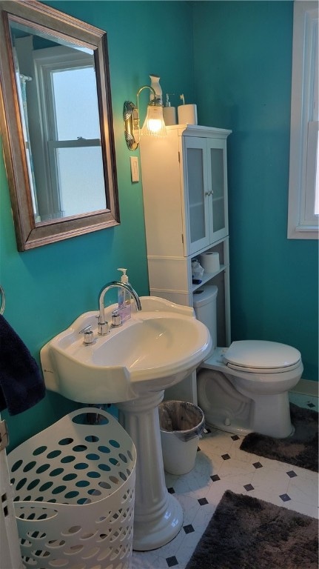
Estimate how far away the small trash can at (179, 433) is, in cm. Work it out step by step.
Edge pixels: (180, 400), (185, 474)
Physical size ≈ 34.0 cm
Size in the image = √((185 - 180)² + (474 - 400)²) = 74 px
Focal length ≈ 440 px
Distance = focal length · physical size / size in the image = 440 · 34.0 / 74 = 202.2 cm
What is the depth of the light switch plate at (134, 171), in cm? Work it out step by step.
Edge pixels: (133, 156), (135, 183)
Physical size ≈ 12.1 cm
Size in the image = √((135 - 133)² + (183 - 156)²) = 27 px
Distance = focal length · physical size / size in the image = 440 · 12.1 / 27 = 197.2 cm
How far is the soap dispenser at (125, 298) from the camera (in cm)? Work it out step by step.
Edge pixels: (124, 268), (124, 321)
Physical size ≈ 22.0 cm
Size in the image = 321 - 268 = 53 px
Distance = focal length · physical size / size in the image = 440 · 22.0 / 53 = 182.6 cm
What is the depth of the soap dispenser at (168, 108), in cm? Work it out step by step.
Edge pixels: (167, 93), (170, 126)
Physical size ≈ 15.6 cm
Size in the image = √((170 - 167)² + (126 - 93)²) = 33 px
Distance = focal length · physical size / size in the image = 440 · 15.6 / 33 = 208.0 cm
